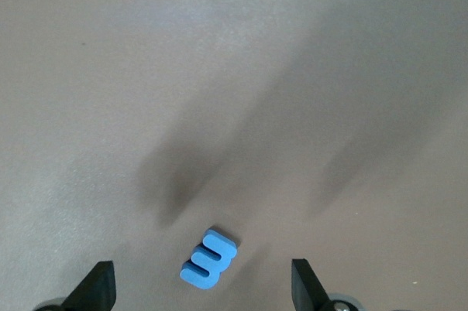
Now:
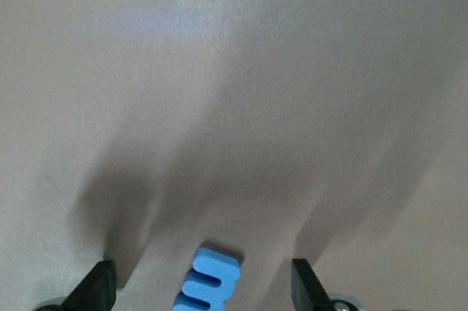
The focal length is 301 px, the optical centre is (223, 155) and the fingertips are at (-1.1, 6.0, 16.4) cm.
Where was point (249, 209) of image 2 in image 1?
[251, 206]
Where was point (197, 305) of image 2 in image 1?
[200, 271]
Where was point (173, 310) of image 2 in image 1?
[181, 272]
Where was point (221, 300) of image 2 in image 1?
[218, 271]
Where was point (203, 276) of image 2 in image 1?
[208, 250]
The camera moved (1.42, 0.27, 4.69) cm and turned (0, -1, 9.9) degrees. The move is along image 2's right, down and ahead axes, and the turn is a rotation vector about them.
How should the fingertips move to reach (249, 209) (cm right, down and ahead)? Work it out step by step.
In image 1: (251, 206)
Lens distortion: small
Corrected for the turn = (251, 206) rotated by (0, 1, -9.9) degrees = (265, 200)
Disparity in x = 265 - 249 = 16 px
Pixels from centre = 265 - 223 = 42 px
Depth = (focal length × move right - pixels from centre × move ahead) / disparity = (301 × 1.42 - 42 × 4.69) / 16 = (427.42 - 196.98) / 16 = 230.44 / 16 = 14.4 cm
Right of the camera = (x - centre x) × depth / focal length = (249 - 223) × 14.4 / 301 = 1.2 cm
Down from the camera = (y - centre y) × depth / focal length = (209 - 155) × 14.4 / 301 = 2.6 cm
From the fingertips = (right, down, depth) - fingertips = (1.2, 2.6, 14.4) - (-1.1, 6.0, 16.4) = (2.3, -3.4, -2.0) cm
Is that point where the fingertips would close? no
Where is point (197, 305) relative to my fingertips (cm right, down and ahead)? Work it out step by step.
In image 1: (200, 271)
Lens distortion: small
Corrected for the turn = (200, 271) rotated by (0, 1, -9.9) degrees = (226, 273)
Disparity in y = 273 - 305 = -32 px
Pixels from centre = 273 - 155 = 118 px
Depth = (focal length × move down - pixels from centre × move ahead) / disparity = (301 × 0.27 - 118 × 4.69) / (-32) = (81.27 - 553.42) / (-32) = -472.15 / (-32) = 14.8 cm
Right of the camera = (x - centre x) × depth / focal length = (197 - 223) × 14.8 / 301 = -1.3 cm
Down from the camera = (y - centre y) × depth / focal length = (305 - 155) × 14.8 / 301 = 7.4 cm
From the fingertips = (right, down, depth) - fingertips = (-1.3, 7.4, 14.8) - (-1.1, 6.0, 16.4) = (-0.2, 1.4, -1.6) cm
Is that point where the fingertips would close? maybe
